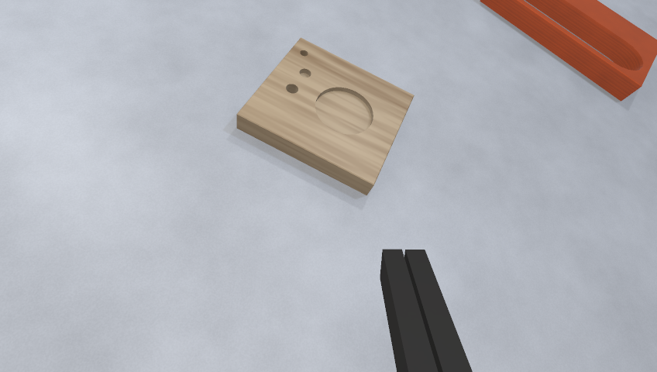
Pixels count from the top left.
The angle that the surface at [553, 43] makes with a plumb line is 0 deg.
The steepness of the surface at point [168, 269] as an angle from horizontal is 0 deg.
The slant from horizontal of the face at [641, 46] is 0 deg.
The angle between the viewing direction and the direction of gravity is 31 deg.
